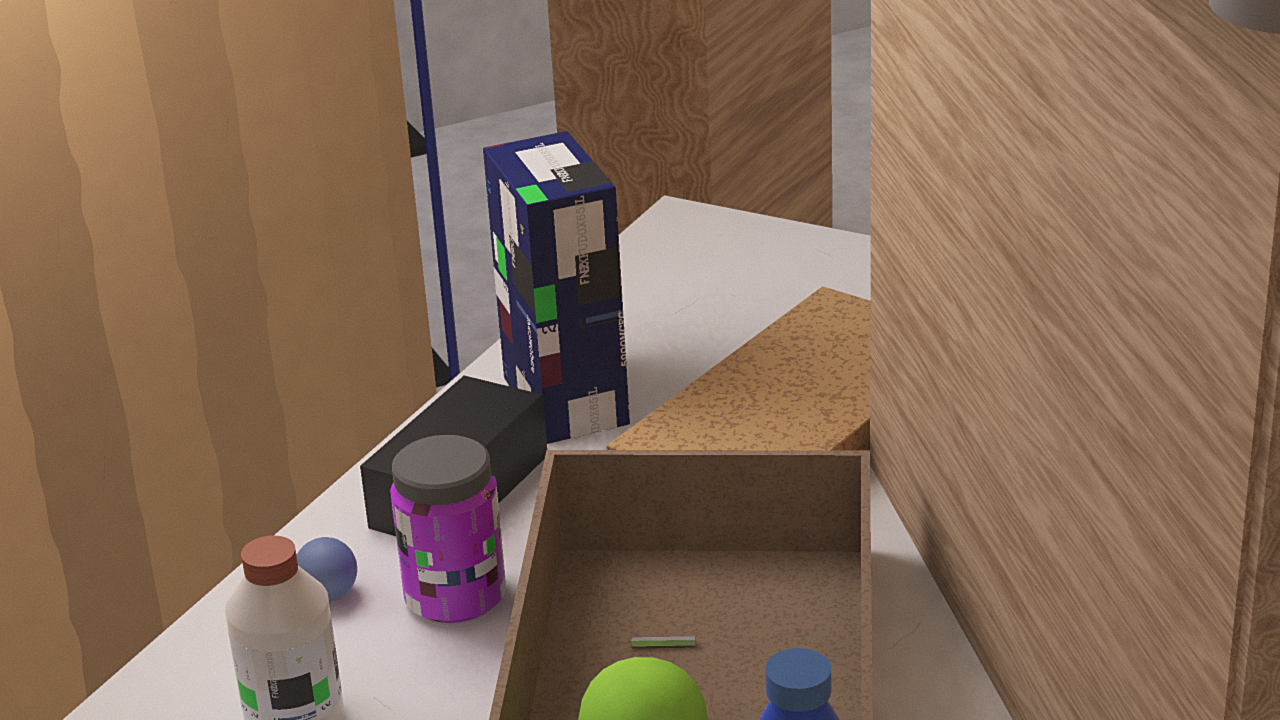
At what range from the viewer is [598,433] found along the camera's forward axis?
5.161 feet

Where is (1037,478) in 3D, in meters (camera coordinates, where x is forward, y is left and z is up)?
(1.182, -0.206, -0.061)

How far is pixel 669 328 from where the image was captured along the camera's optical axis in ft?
5.56

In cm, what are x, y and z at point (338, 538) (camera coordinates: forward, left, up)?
(147.8, 19.5, -11.6)

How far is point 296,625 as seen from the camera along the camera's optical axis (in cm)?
125.9

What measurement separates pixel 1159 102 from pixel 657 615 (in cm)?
54.5

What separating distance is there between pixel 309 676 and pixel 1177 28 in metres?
0.62

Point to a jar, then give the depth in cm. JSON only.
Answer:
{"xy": [447, 528], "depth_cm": 135.1}

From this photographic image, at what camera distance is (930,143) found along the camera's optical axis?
128.1 centimetres

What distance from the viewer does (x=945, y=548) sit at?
4.500 ft

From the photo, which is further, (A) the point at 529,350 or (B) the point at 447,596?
(A) the point at 529,350

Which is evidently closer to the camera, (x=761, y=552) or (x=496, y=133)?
(x=761, y=552)

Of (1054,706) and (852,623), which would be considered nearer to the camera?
(1054,706)

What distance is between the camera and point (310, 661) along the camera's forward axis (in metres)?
1.27

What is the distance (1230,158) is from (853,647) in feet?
1.74

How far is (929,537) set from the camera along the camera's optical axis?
1403mm

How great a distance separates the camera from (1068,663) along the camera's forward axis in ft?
3.86

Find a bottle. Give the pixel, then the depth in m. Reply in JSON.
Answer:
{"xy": [282, 638], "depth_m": 1.258}

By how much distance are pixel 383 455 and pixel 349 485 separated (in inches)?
2.91
